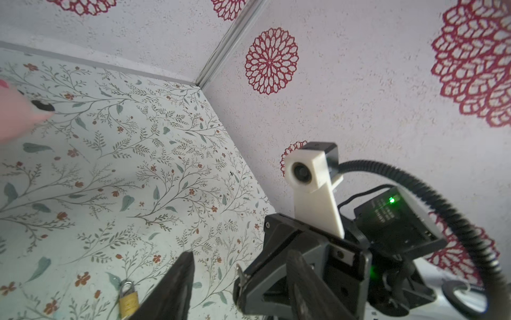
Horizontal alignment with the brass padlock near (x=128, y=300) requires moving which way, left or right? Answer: left
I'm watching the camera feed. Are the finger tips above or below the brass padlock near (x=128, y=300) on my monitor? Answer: above
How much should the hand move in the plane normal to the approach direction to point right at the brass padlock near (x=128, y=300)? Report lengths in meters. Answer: 0.166 left and 0.212 down
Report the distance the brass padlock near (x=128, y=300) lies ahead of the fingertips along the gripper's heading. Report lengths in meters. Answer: 0.091
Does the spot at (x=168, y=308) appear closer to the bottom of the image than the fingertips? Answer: yes
